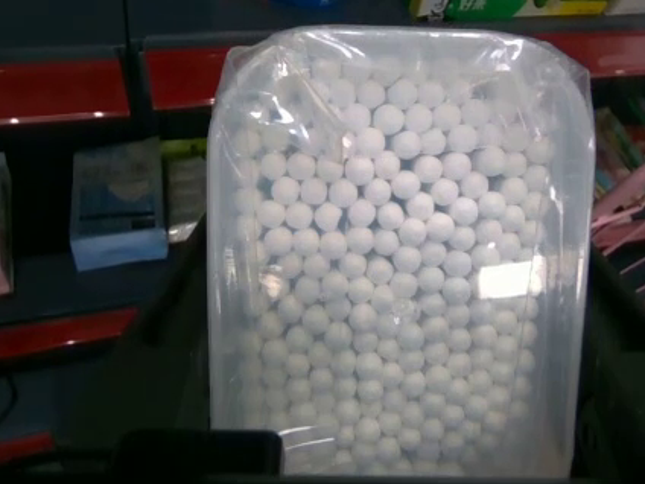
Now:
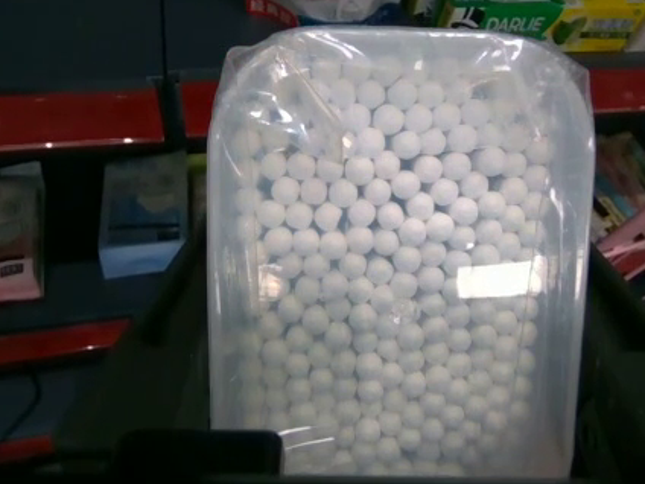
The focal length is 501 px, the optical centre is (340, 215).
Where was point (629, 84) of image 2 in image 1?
[610, 48]
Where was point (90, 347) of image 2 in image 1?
[70, 342]
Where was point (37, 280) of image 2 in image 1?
[5, 275]
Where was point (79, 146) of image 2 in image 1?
[45, 122]
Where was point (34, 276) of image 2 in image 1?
[2, 271]
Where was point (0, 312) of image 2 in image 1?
out of view
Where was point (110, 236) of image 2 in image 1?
[81, 227]
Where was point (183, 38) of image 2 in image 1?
[146, 6]
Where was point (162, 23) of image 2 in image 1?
out of view
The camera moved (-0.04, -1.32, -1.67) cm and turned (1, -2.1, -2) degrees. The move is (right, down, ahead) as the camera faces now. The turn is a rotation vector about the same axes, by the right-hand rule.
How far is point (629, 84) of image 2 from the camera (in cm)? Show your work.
In image 1: (610, 48)
Lens distortion: small
Without the rotation = (610, 48) rotated by (-1, 2.1, 2) degrees = (638, 64)
Shift in y = 64 - 84 = -20 px
Pixels from centre = 64 - 215 = -151 px
Depth = (focal length × move down - pixels from centre × move ahead) / shift = (501 × (-1.32) - (-151) × (-1.67)) / (-20) = (-661.32 - 252.17) / (-20) = -913.49 / (-20) = 45.7 cm
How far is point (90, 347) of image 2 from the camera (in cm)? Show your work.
In image 1: (70, 342)
Lens distortion: small
Without the rotation = (70, 342) rotated by (-1, 2.1, 2) degrees = (88, 340)
Shift in y = 340 - 347 = -7 px, too small to triangulate
Depth by eye ≈ 69.1 cm
